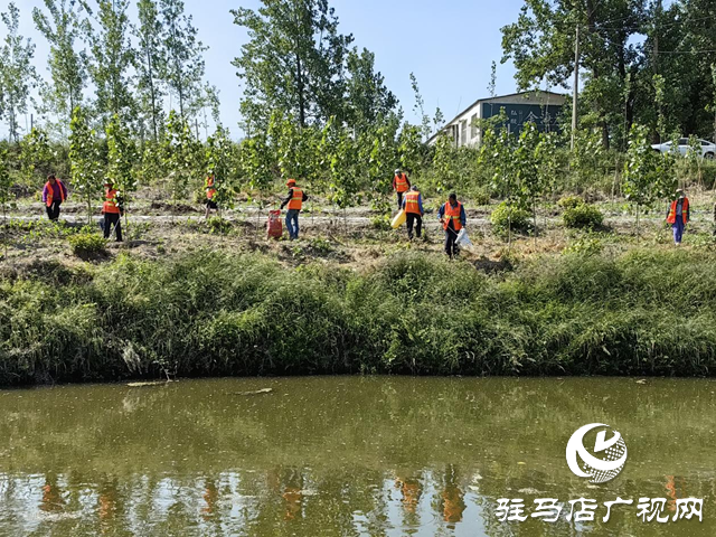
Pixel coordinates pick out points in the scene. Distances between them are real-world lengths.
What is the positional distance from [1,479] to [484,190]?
19262mm

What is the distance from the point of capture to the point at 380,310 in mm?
14422

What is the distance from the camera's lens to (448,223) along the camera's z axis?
16281mm

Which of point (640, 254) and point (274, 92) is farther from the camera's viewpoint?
point (274, 92)

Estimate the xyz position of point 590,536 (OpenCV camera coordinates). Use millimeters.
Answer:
(2121, 2448, 6402)

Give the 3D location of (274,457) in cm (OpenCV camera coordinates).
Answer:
(-104, 236, 877)

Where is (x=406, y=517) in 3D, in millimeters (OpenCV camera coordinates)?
(475, 2428, 6836)

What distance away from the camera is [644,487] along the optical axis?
7.68 metres

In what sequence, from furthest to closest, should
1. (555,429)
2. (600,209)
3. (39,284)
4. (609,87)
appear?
(609,87)
(600,209)
(39,284)
(555,429)

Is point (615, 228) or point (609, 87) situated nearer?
point (615, 228)

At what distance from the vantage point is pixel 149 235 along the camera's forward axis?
1812cm

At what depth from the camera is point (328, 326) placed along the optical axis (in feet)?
46.0

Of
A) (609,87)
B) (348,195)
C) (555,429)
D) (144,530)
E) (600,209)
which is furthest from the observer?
(609,87)

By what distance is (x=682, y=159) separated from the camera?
27188 millimetres

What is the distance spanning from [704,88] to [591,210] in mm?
21732

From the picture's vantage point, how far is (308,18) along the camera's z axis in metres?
37.4

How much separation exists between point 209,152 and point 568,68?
25743mm

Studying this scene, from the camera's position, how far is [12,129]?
3728 centimetres

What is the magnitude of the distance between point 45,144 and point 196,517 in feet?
54.6

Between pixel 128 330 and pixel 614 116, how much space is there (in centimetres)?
3043

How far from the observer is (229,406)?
11.3 meters

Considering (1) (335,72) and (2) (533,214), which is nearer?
(2) (533,214)

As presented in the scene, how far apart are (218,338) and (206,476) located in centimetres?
571
